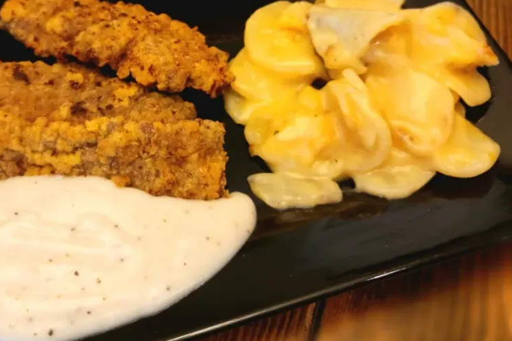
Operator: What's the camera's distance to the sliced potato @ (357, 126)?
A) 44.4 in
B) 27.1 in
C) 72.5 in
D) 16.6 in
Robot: D
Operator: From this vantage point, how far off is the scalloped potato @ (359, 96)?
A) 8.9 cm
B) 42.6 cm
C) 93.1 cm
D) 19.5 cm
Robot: B
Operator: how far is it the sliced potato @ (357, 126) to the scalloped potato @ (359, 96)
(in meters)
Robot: 0.013 m
